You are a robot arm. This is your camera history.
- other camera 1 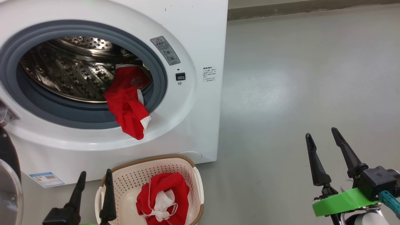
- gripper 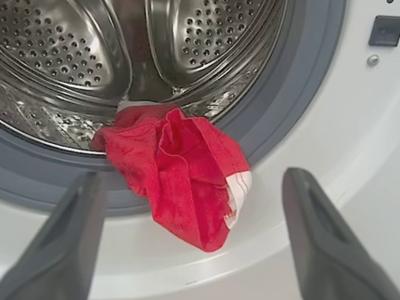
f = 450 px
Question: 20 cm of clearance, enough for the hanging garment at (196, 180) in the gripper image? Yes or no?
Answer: yes

